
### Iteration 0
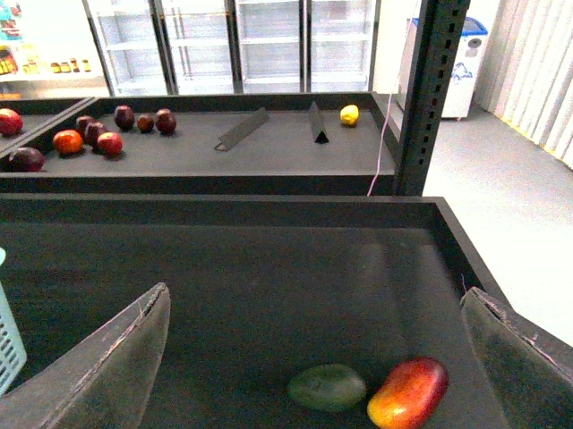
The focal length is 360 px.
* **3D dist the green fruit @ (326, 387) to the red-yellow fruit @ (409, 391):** 3.9 inches

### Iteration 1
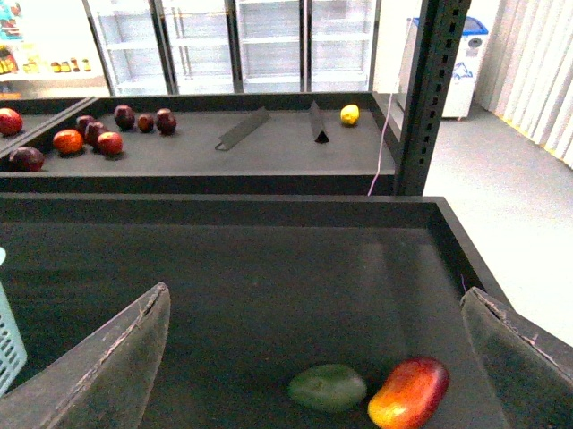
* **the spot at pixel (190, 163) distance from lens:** 43.2 inches
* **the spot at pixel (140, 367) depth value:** 3.2 inches
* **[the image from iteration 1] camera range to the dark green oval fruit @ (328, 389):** 17.3 inches
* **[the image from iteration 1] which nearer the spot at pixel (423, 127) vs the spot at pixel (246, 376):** the spot at pixel (246, 376)
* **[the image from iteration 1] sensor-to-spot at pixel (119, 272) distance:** 27.4 inches
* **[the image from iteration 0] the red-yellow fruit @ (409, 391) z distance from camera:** 16.9 inches
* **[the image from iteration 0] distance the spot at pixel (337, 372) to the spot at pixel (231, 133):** 37.8 inches
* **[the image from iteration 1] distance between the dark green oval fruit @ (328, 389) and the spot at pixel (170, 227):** 20.9 inches
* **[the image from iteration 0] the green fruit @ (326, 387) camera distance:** 17.4 inches
